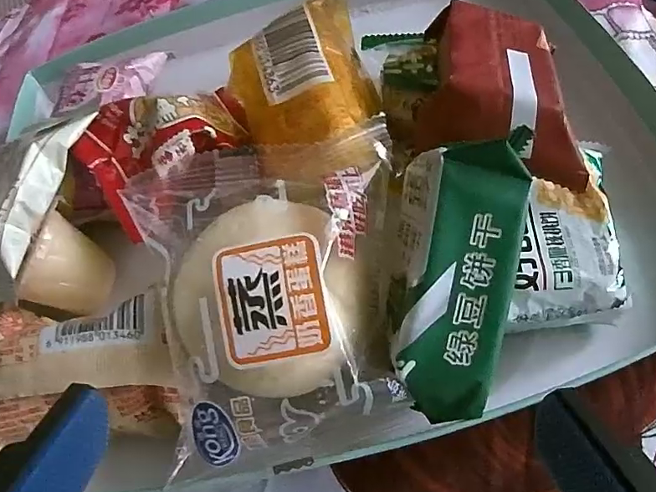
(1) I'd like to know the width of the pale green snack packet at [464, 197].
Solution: 3.2 cm
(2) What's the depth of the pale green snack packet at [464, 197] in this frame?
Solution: 12.0 cm
